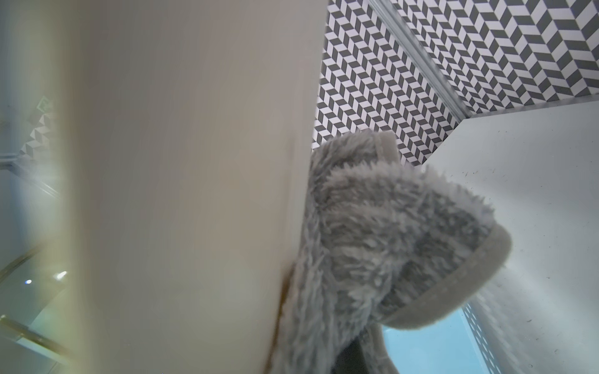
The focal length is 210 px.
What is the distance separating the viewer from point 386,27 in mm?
566

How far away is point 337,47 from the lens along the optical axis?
58.2 centimetres

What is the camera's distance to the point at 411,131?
654 mm

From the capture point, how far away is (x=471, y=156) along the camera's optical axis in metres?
0.452

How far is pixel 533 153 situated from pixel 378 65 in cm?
40.6

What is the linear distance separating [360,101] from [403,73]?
134mm

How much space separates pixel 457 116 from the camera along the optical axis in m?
0.626

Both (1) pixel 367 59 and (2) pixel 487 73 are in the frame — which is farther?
(1) pixel 367 59

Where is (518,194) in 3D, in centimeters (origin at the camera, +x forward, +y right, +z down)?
(33.0, 33.6, 0.5)

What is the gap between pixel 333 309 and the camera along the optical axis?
0.269 ft

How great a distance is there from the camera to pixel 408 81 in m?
0.609

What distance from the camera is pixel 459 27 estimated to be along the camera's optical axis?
1.501ft

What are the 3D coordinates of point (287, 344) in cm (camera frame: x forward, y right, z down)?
(7.5, -0.6, 5.1)

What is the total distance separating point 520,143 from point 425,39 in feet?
1.118

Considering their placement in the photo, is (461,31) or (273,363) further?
(461,31)

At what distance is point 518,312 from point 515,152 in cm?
26.9

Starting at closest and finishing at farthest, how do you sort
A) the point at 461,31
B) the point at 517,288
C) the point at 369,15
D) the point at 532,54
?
the point at 517,288 < the point at 532,54 < the point at 461,31 < the point at 369,15

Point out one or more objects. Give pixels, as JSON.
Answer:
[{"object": "cloth", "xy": [372, 242]}]
